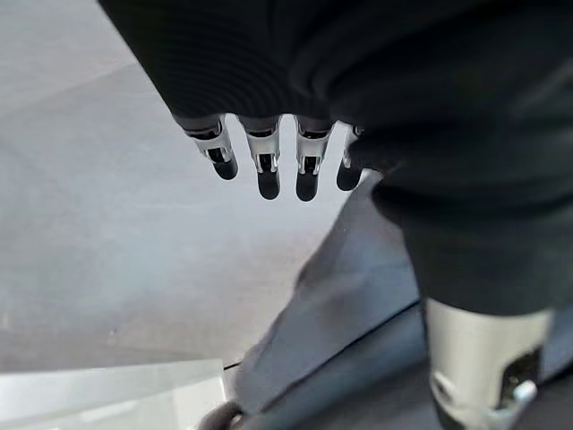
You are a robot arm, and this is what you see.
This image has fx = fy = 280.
Operator: In this image, is the spot at x=43, y=179 over 37cm away from the camera?
Robot: Yep
Operator: How far is the spot at x=249, y=401 from where the picture was taken? Tell me briefly.
Robot: I'd say 14.7cm.
Operator: If you measured straight from the spot at x=425, y=389 to the spot at x=519, y=329 with a ruler, what would you get? Tell me briefly.
Robot: I'd say 6.6cm.
Operator: Give the depth of the spot at x=173, y=351 relative to the camera. Tell me briefly.
Robot: I'd estimate 55.2cm.
Operator: what depth is the spot at x=164, y=205 at
Tell me briefly.
Robot: Close to 62.8cm.
Operator: What's nearer the camera in this picture, the spot at x=519, y=329 or the spot at x=425, y=389? Tell me briefly.
Robot: The spot at x=519, y=329 is the nearer one.
Operator: What is the depth value of the spot at x=429, y=219? Tell me briefly.
Robot: The camera is 5.9cm from the spot at x=429, y=219.
Operator: If you stretched a string from the spot at x=43, y=179 straight to the spot at x=173, y=351, how long would it be? Tell me briefly.
Robot: 50.0cm or so.
